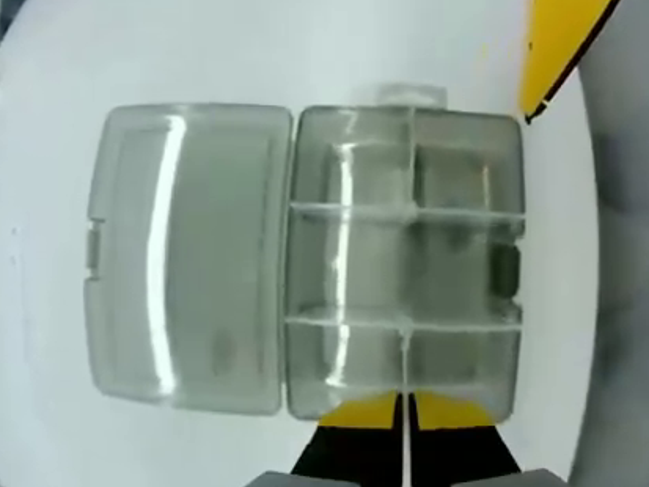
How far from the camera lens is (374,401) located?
9.7cm

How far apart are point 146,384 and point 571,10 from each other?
0.762ft

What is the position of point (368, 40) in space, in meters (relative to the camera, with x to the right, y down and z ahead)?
(0.025, -0.149, 0.211)

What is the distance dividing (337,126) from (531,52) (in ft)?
0.398

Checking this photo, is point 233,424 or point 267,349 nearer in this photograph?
point 267,349

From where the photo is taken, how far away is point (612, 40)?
148 mm

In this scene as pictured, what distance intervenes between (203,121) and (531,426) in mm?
288

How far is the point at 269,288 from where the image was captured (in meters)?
0.174

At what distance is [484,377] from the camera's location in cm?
17.5

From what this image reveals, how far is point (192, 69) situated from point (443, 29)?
203 millimetres

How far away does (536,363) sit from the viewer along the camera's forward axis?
17.6cm

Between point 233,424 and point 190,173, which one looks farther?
point 233,424

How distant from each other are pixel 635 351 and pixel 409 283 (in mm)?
183

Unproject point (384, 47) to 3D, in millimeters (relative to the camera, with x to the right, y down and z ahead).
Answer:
(36, -141, 209)

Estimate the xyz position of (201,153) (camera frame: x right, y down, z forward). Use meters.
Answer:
(-0.071, -0.049, 0.174)

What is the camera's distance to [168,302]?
0.553ft

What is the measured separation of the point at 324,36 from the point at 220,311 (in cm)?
20.2

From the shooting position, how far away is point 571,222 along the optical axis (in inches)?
6.98

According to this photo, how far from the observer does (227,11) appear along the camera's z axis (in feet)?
0.783

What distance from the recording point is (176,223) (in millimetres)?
171

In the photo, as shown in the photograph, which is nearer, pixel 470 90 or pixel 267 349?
pixel 267 349
